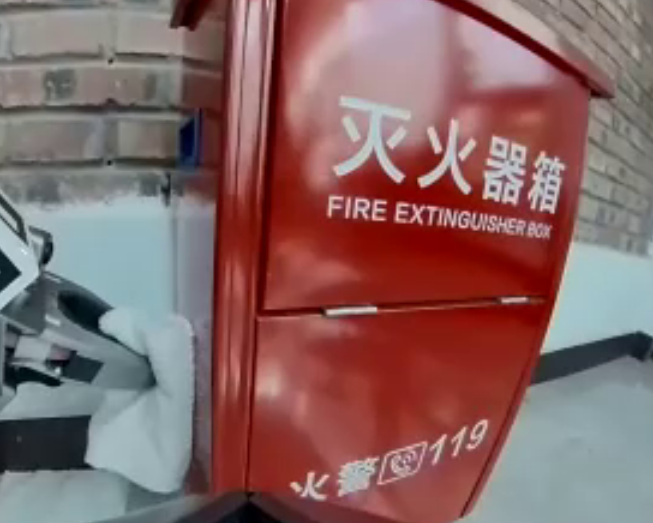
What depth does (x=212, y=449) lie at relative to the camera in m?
0.196

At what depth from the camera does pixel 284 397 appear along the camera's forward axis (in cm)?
21.0

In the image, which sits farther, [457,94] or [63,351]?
[457,94]

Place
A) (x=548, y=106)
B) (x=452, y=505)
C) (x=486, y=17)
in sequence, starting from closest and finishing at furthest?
1. (x=486, y=17)
2. (x=548, y=106)
3. (x=452, y=505)

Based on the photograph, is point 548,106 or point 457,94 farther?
point 548,106

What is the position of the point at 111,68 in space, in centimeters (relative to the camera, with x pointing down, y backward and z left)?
(-23.1, -35.3, 23.3)

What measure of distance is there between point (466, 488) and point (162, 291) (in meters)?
0.440

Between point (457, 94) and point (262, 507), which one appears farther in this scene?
point (457, 94)

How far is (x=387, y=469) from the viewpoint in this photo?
0.277 meters

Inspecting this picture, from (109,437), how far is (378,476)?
0.733 ft

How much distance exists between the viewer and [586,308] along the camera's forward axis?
881mm

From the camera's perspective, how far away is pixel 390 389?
253 mm

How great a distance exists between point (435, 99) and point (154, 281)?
0.370 m

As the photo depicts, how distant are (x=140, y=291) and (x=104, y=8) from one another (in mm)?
346

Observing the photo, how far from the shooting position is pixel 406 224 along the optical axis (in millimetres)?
223

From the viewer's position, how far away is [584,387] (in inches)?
33.07

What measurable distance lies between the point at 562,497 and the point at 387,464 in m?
0.406

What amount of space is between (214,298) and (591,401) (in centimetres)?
97.0

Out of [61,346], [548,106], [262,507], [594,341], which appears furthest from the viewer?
[594,341]

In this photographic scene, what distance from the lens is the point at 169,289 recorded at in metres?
0.433

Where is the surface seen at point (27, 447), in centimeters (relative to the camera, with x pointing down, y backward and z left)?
(23.7, -33.3, 38.5)

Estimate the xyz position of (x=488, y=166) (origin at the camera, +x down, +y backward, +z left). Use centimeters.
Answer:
(-6.5, -24.5, -11.0)

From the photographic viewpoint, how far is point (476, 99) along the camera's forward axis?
228 millimetres
